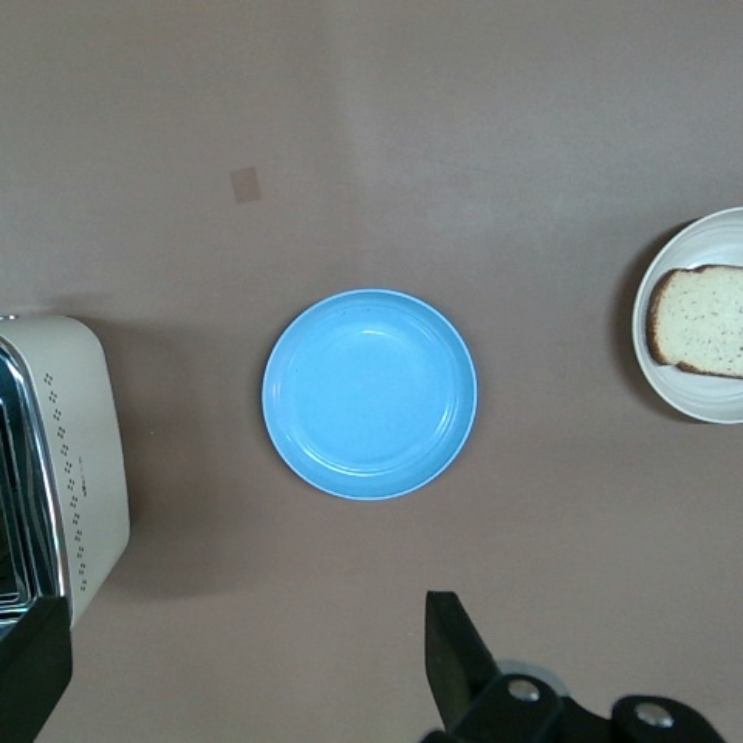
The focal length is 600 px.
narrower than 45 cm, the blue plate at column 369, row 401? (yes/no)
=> Yes
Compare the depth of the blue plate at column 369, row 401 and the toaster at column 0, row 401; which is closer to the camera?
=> toaster
